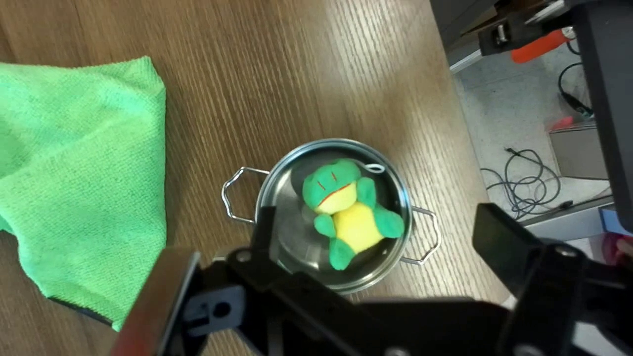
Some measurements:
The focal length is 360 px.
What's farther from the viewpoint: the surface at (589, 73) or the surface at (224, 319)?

the surface at (589, 73)

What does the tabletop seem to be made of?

Wood or wood-look laminate

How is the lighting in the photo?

Fairly bright, with some glare on the table

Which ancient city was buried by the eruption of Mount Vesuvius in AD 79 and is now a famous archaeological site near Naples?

The city was Pompeii.

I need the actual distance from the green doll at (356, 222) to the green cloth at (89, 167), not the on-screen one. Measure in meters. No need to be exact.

0.17 m

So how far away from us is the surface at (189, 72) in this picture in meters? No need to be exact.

0.26 m

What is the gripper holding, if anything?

It doesn't seem to be holding anything

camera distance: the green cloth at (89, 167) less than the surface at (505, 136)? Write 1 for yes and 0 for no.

1

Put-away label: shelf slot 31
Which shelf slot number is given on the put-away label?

Slot 31

